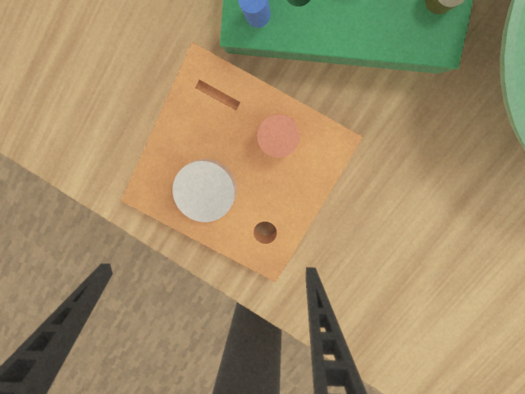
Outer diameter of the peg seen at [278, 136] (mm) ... 26
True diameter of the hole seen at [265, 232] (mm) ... 17
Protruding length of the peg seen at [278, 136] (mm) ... 26
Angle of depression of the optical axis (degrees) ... 76
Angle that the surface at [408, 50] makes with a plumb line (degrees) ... 90
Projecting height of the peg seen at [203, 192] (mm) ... 11
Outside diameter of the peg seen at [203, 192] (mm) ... 42
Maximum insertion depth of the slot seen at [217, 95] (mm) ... 7
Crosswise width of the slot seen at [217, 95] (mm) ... 6
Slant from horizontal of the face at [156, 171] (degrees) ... 0
